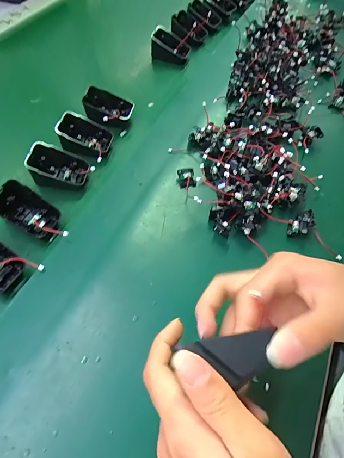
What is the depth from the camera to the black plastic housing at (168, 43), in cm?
55.6
